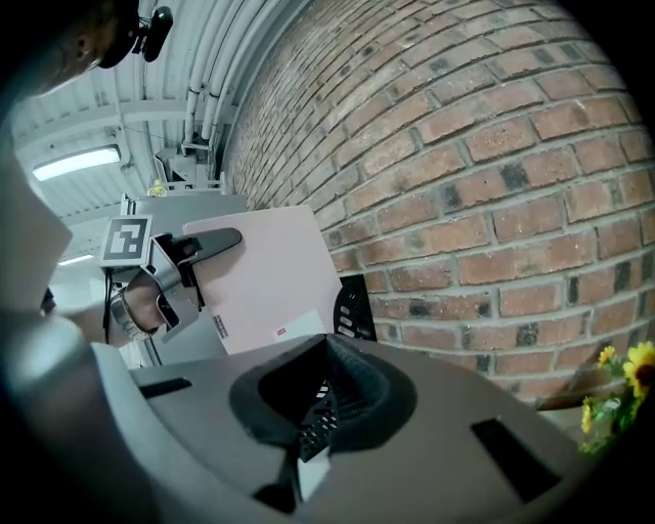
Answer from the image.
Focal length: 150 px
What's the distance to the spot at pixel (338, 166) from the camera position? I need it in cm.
I'd say 32.9 cm.

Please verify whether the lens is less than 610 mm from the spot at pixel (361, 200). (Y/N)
Y

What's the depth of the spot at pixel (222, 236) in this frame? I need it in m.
Maybe 0.192 m.

